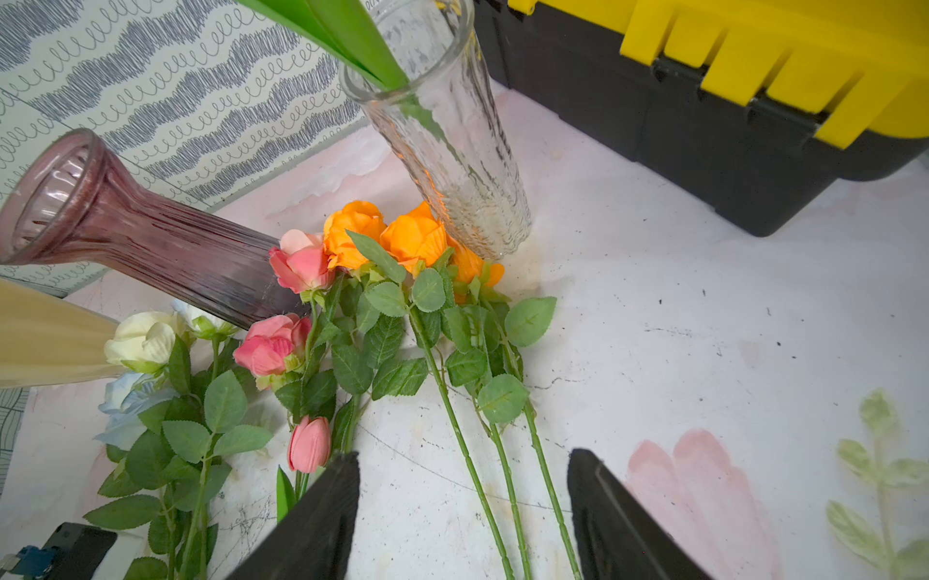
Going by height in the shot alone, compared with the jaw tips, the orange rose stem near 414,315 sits higher.
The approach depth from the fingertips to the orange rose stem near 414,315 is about 0.195m.
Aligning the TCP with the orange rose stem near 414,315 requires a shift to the left.
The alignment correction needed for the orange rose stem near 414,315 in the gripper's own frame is 0.045m to the left and 0.072m down.
